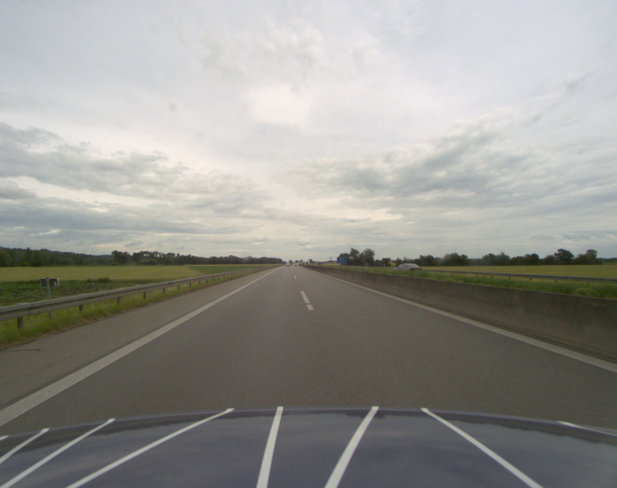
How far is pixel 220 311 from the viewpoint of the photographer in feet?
31.2

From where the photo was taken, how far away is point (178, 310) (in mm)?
9860

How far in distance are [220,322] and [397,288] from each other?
8204 mm

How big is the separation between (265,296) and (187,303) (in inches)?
144

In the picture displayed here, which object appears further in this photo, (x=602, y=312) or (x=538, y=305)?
(x=538, y=305)

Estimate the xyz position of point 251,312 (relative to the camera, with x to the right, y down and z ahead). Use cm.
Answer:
(-198, 233, 926)

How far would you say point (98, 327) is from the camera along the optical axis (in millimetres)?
7189

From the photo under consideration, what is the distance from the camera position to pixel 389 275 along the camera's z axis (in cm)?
1591

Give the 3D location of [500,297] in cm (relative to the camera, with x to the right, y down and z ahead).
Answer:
(438, 128, 690)

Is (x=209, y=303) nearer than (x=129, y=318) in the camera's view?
No

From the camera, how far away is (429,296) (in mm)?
10011

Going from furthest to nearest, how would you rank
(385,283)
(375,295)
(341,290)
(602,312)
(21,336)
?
(341,290) > (385,283) > (375,295) > (21,336) > (602,312)

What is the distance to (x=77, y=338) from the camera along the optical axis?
6.04 meters

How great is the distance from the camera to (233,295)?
14252mm

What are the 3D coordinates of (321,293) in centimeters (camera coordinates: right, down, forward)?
(61, 262, 1474)

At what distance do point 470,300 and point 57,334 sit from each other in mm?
10627

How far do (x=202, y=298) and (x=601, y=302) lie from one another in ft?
42.4

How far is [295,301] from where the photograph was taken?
11.8 meters

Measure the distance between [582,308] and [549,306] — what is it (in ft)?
1.79

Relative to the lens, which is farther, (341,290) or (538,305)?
(341,290)

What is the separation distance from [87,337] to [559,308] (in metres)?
9.99

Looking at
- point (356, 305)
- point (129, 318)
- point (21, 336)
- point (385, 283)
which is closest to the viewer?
point (21, 336)

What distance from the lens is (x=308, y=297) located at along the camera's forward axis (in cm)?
1292
